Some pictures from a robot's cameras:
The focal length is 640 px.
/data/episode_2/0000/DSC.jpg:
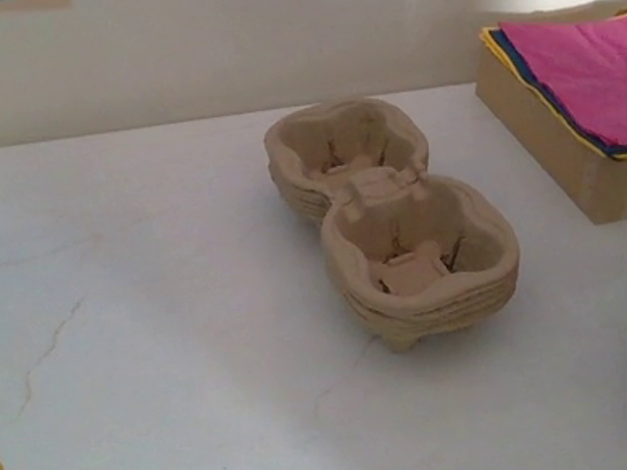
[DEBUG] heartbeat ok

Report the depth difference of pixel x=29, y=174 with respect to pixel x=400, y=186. 0.157 m
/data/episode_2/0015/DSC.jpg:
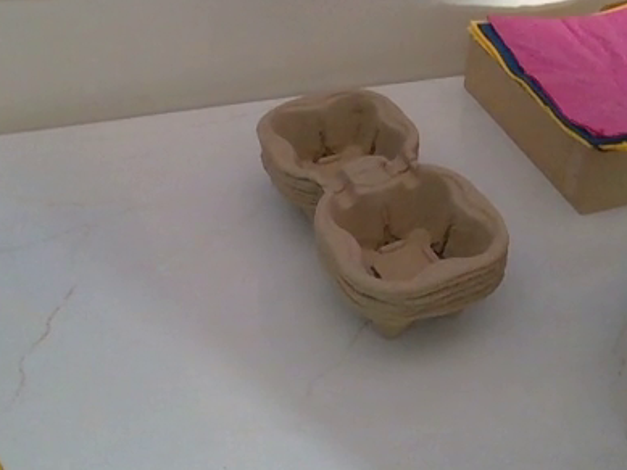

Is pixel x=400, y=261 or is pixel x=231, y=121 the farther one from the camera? Pixel x=231, y=121
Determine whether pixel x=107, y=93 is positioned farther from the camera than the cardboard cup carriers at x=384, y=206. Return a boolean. True
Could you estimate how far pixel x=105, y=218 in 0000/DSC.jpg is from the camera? 0.515 m
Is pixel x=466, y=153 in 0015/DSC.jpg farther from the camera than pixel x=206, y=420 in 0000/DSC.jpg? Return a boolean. True
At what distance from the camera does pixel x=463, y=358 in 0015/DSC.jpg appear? 0.389 m
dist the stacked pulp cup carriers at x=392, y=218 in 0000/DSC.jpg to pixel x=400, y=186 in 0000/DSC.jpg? 0.023 m
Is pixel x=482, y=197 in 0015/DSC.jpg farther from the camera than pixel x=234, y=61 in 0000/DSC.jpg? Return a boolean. False
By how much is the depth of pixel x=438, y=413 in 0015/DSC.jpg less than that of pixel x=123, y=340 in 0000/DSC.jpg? 0.057 m
